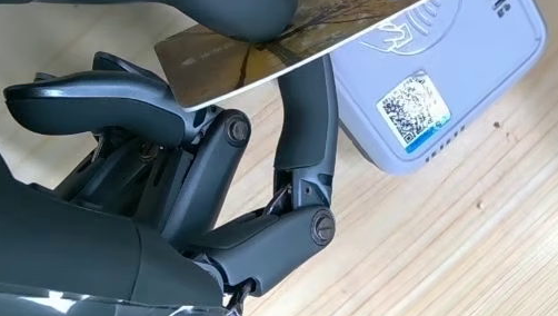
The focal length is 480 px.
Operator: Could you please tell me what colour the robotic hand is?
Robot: The robotic hand is black.
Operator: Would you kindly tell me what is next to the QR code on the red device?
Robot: The device is actually pale lavender-grey, not red; a contactless-style hand symbol is near the code.
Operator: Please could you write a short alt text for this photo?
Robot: Robotic hand holding a card near a device
Operator: Tell me if point column 436, row 84 is nearer to the camera than 10 centimeters. Reply YES or NO.
Robot: NO
